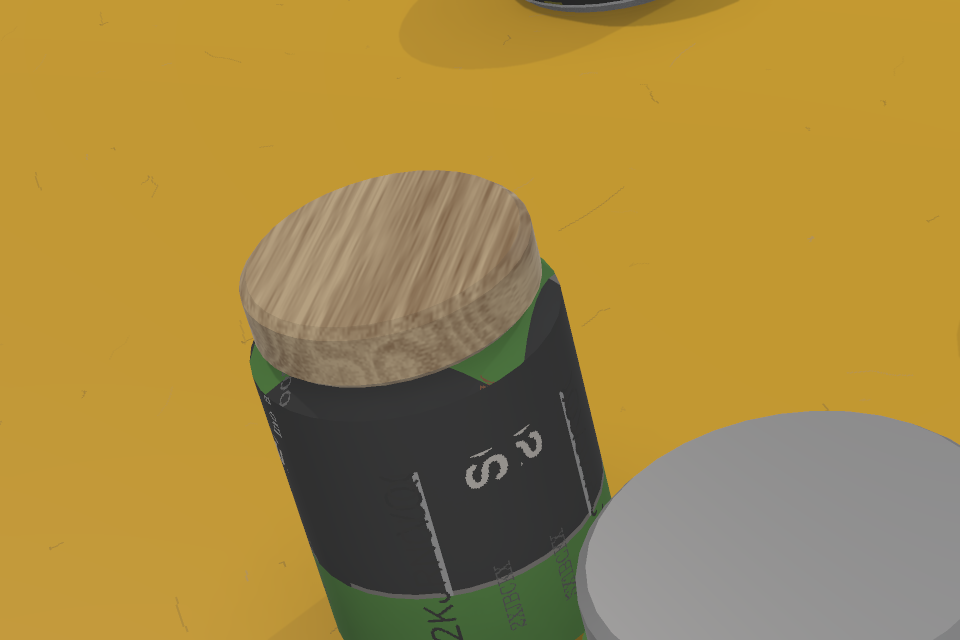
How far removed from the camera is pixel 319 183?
0.704m

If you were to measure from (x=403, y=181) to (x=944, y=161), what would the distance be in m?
0.208

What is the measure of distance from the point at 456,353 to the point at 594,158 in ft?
0.786

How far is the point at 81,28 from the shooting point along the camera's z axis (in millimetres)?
845

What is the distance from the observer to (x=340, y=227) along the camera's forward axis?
0.478m

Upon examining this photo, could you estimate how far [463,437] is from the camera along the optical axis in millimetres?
456

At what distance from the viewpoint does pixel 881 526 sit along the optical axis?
1.138ft

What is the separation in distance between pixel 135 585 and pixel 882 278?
0.209m

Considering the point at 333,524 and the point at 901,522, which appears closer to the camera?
the point at 901,522

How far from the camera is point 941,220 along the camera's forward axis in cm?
61.0

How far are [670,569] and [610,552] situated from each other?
11 mm

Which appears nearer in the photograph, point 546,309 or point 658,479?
point 658,479

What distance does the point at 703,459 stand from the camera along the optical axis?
370mm

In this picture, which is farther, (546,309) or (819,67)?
(819,67)

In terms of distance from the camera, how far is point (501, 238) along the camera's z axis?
460 millimetres

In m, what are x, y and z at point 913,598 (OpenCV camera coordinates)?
(0.064, 0.041, 0.332)

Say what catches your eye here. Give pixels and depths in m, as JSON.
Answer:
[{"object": "jar", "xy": [427, 408], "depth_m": 0.451}]

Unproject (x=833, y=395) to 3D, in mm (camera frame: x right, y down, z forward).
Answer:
(87, 19, 556)
